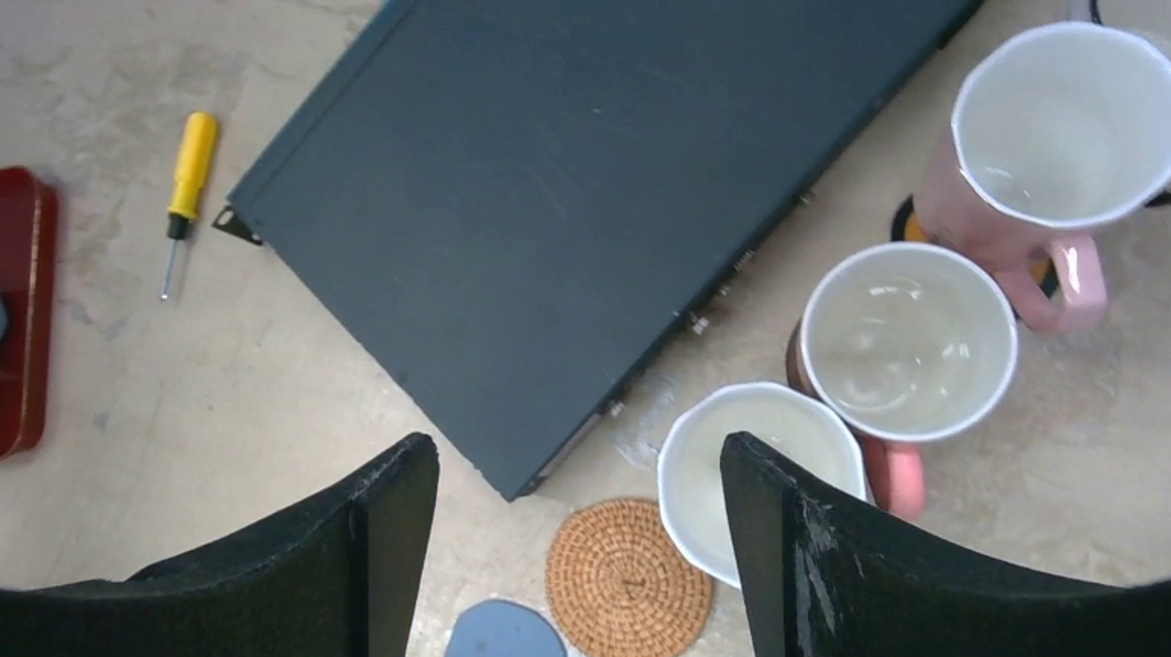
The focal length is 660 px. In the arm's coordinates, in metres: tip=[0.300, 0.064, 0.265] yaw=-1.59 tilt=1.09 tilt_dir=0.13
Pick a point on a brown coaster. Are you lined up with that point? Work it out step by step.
Brown coaster: pixel (629, 598)
Going straight down, the gripper lands at: (665, 463)
Offset right in the picture ≈ -0.040 m
Offset up in the picture ≈ -0.074 m
Picture right, in the arm's axes = (cos(yaw), sin(yaw)) = (cos(-1.59), sin(-1.59)) = (-0.019, -1.000)
Picture up, in the arm's axes = (-sin(yaw), cos(yaw)) = (1.000, -0.019)
Move = offset right × picture right + offset up × picture up = -0.040 × (-0.019, -1.000) + (-0.074) × (1.000, -0.019) = (-0.073, 0.041) m
New position = tip + move = (0.300, 0.064) + (-0.073, 0.041) = (0.227, 0.105) m
Length of the move = √((-0.073)² + 0.041²) = 0.084 m
Lined up (within 0.02 m)? 0.084 ≥ 0.02, so no
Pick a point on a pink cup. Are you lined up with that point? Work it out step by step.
Pink cup: pixel (1063, 144)
Going straight down, the gripper lands at: (665, 463)
Offset right in the picture ≈ 0.175 m
Offset up in the picture ≈ 0.141 m
Picture right, in the arm's axes = (cos(yaw), sin(yaw)) = (cos(-1.59), sin(-1.59)) = (-0.019, -1.000)
Picture up, in the arm's axes = (-sin(yaw), cos(yaw)) = (1.000, -0.019)
Move = offset right × picture right + offset up × picture up = 0.175 × (-0.019, -1.000) + 0.141 × (1.000, -0.019) = (0.138, -0.178) m
New position = tip + move = (0.300, 0.064) + (0.138, -0.178) = (0.438, -0.114) m
Length of the move = √(0.138² + (-0.178)²) = 0.225 m
Lined up (within 0.02 m)? 0.225 ≥ 0.02, so no
